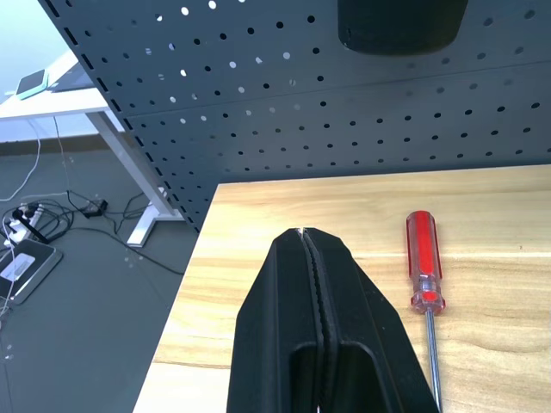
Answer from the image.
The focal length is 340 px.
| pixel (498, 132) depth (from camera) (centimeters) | 30 |
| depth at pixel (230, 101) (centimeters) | 33 |
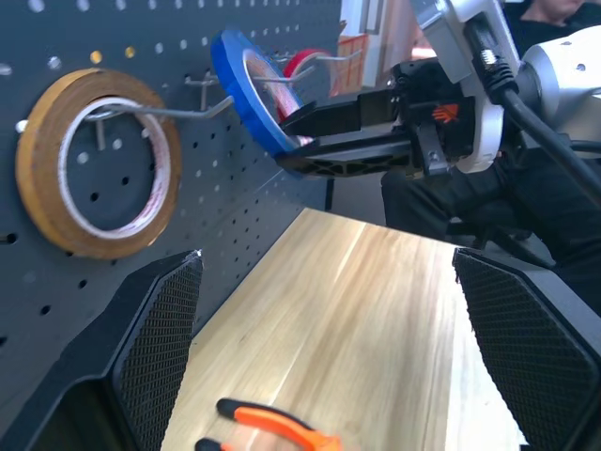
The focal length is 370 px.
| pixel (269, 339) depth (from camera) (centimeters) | 35 |
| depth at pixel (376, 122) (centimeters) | 25 |
